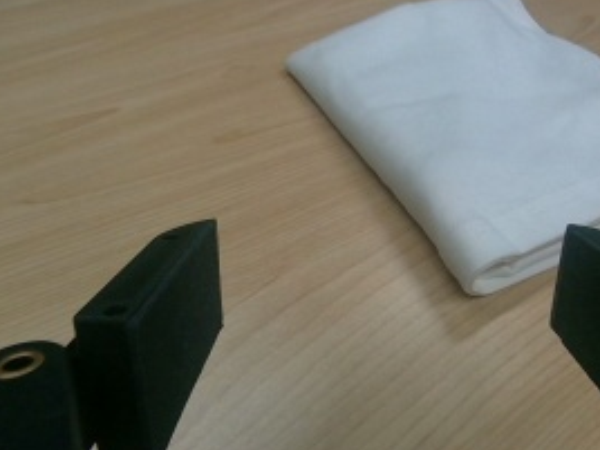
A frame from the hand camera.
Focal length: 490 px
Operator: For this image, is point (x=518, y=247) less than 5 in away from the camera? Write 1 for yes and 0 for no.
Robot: 0
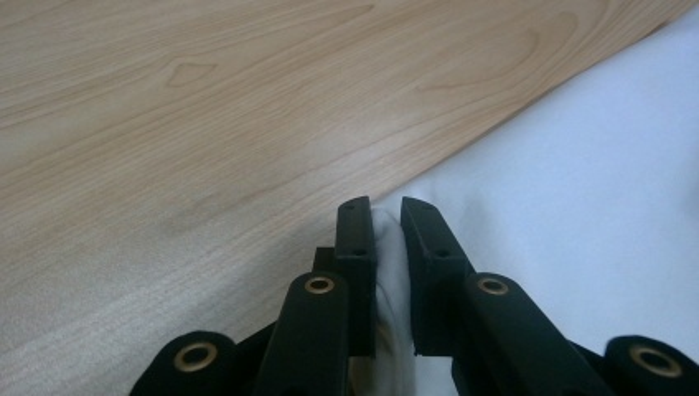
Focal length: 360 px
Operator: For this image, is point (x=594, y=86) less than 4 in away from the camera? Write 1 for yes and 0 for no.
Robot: 0
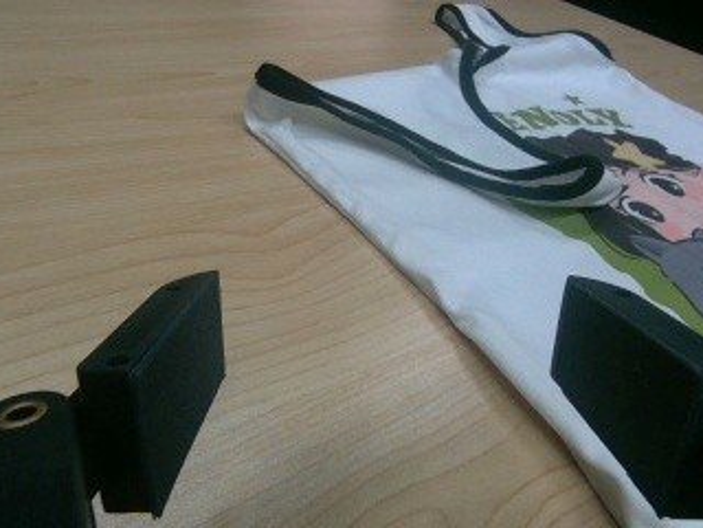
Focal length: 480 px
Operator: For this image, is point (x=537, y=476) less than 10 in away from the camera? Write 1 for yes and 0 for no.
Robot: 1
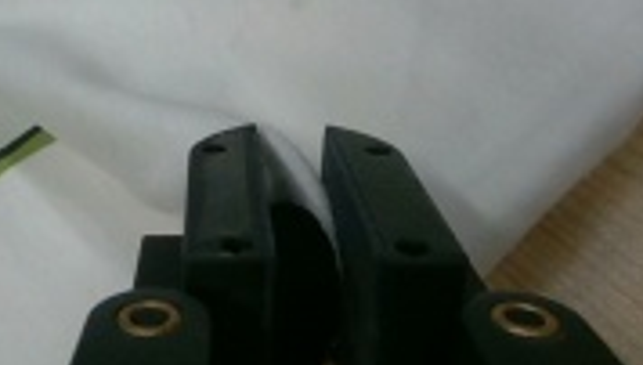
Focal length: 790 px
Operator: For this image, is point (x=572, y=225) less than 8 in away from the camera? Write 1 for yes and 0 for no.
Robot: 1
